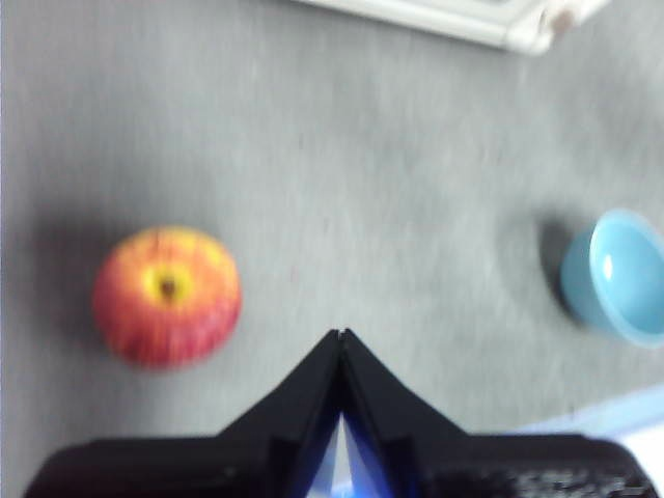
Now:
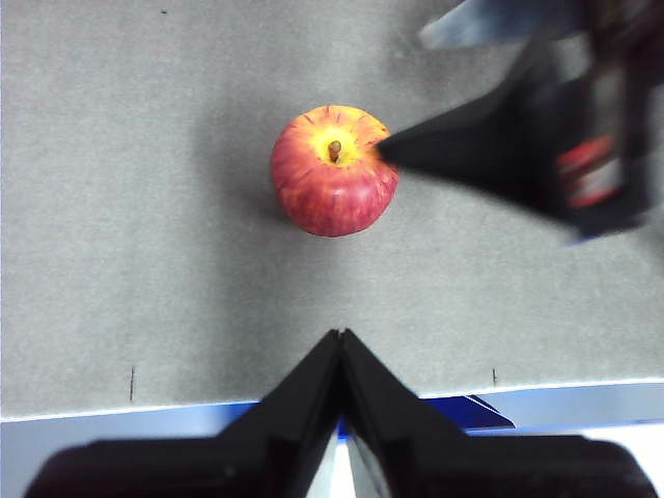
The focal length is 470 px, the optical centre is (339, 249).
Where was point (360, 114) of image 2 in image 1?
[197, 246]
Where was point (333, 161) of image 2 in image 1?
[168, 296]
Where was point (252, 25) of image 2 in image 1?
[68, 128]
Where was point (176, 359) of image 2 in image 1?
out of view
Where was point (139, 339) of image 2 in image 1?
out of view
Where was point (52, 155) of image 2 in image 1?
out of view
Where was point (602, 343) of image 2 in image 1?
hidden
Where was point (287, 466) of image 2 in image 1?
on the gripper
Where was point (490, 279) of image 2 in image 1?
hidden
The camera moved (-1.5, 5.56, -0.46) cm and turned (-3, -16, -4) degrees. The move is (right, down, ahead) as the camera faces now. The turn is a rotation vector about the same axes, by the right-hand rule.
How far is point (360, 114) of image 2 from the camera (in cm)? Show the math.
Match in image 1: (197, 246)
Lens distortion: small
Corrected for the turn = (197, 246) rotated by (3, 16, 4) degrees = (333, 217)
Parallax in y = 217 − 114 = 103 px
Pixels from centre = 217 − 249 = -32 px
Depth = (focal length × move down − pixels from centre × move ahead) ÷ parallax = (470 × 5.56 − (-32) × (-0.46)) ÷ 103 = (2613.2 − 14.72) ÷ 103 = 2598.48 ÷ 103 = 25.2 cm
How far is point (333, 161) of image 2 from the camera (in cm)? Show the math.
Match in image 1: (168, 296)
Lens distortion: small
Corrected for the turn = (168, 296) rotated by (3, 16, 4) degrees = (305, 262)
Parallax in y = 262 − 161 = 101 px
Pixels from centre = 262 − 249 = 13 px
Depth = (focal length × move down − pixels from centre × move ahead) ÷ parallax = (470 × 5.56 − 13 × (-0.46)) ÷ 101 = (2613.2 − (-5.98)) ÷ 101 = 2619.18 ÷ 101 = 25.9 cm
